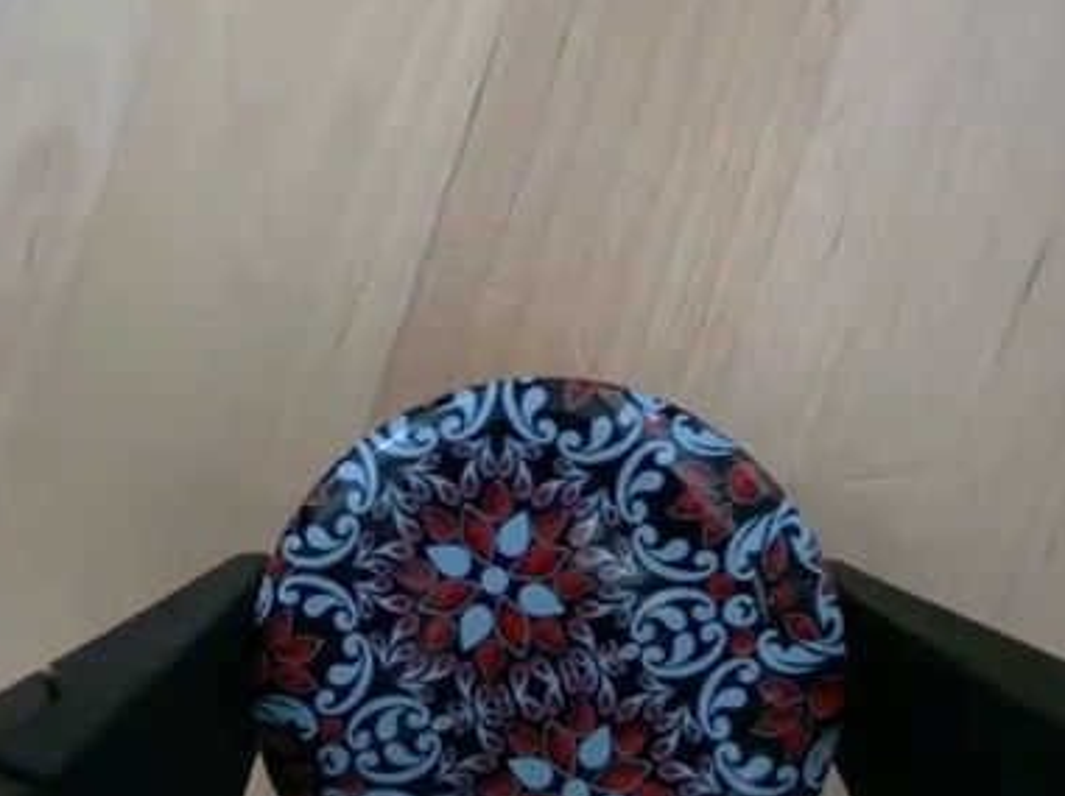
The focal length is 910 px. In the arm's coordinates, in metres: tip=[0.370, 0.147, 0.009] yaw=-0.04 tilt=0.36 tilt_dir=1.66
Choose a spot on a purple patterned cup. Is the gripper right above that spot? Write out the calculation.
Purple patterned cup: pixel (549, 657)
Going straight down, the gripper lands at: (548, 601)
Gap right in the image: about 0.000 m
Gap up in the image: about -0.003 m
Image right, in the arm's axes = (cos(yaw), sin(yaw)) = (cos(-0.04), sin(-0.04)) = (0.999, -0.040)
Image up, in the arm's axes = (-sin(yaw), cos(yaw)) = (0.040, 0.999)
Move = gap right * image right + gap up * image up = 0.000 * (0.999, -0.040) + (-0.003) * (0.040, 0.999) = (0.000, -0.003) m
Target = tip + move = (0.370, 0.147) + (0.000, -0.003) = (0.370, 0.144) m
Length of the move = sqrt(0.000^2 + (-0.003)^2) = 0.003 m
Lined up (within 0.02 m)? 0.003 < 0.02, so yes
